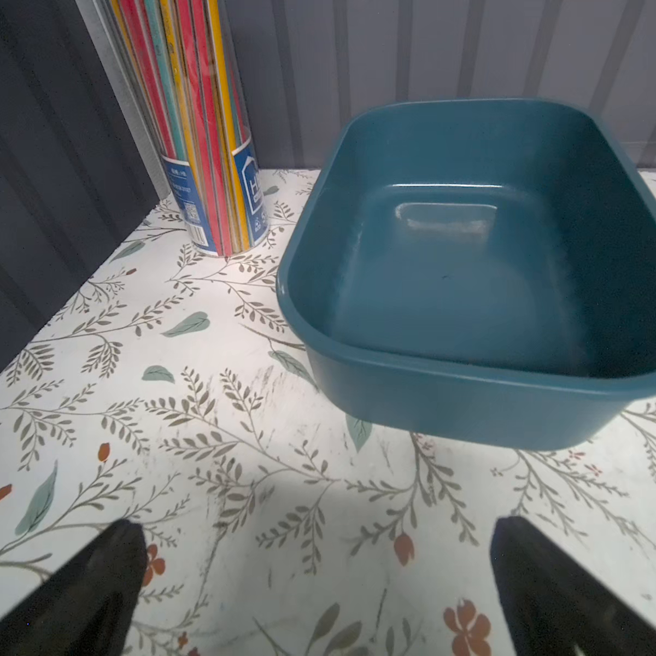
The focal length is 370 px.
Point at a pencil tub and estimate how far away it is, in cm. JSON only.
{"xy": [170, 37], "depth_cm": 20.2}
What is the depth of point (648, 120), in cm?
32.1
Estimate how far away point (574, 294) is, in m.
0.220
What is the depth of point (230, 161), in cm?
25.2
